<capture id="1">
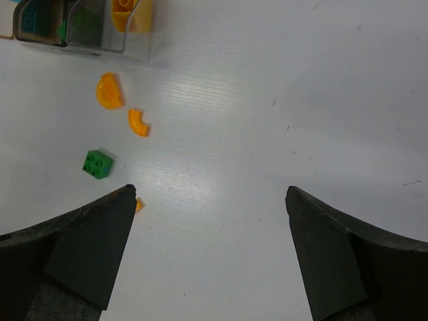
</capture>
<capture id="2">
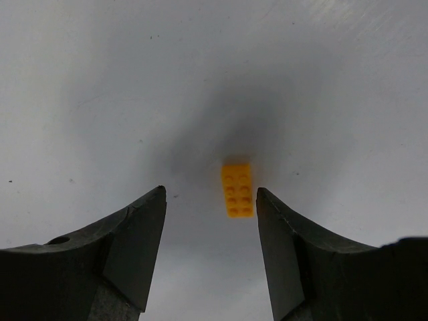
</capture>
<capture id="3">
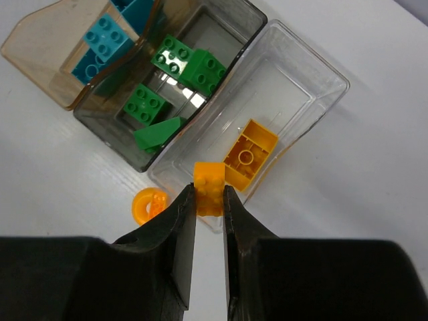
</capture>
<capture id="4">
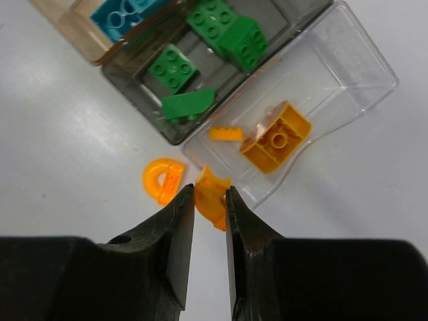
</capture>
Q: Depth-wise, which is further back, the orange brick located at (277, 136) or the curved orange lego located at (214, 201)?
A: The orange brick
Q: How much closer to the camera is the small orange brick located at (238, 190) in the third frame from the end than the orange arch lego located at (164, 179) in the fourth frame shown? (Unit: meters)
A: 0.12 m
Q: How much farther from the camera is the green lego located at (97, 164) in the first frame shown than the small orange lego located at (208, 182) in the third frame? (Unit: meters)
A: 0.24 m
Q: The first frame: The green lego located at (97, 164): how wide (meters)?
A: 0.04 m
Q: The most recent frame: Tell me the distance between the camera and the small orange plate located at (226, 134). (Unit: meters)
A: 0.25 m
